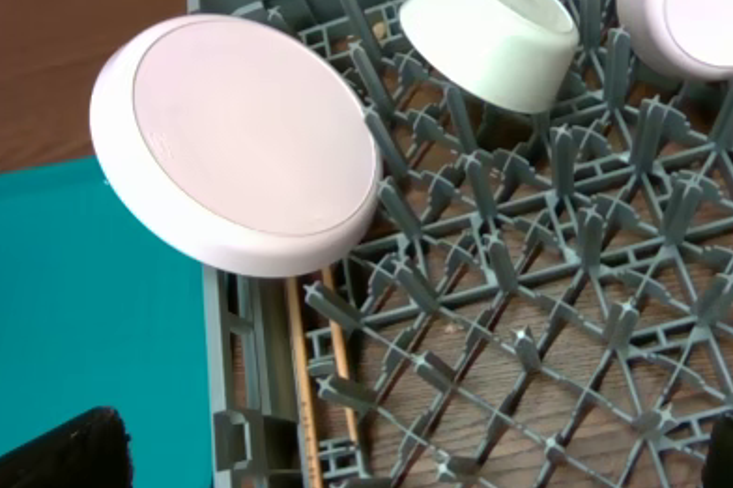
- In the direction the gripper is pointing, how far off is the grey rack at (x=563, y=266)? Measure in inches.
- approx. 10.7 in
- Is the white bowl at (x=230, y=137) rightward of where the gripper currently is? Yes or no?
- no
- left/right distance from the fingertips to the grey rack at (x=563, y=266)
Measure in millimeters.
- right 94 mm
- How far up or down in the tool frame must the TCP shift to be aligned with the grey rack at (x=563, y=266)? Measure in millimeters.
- down 118 mm
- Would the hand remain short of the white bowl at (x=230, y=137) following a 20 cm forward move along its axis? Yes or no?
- yes
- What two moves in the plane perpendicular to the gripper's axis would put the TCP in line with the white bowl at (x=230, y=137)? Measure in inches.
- left 4.3 in, down 1.2 in
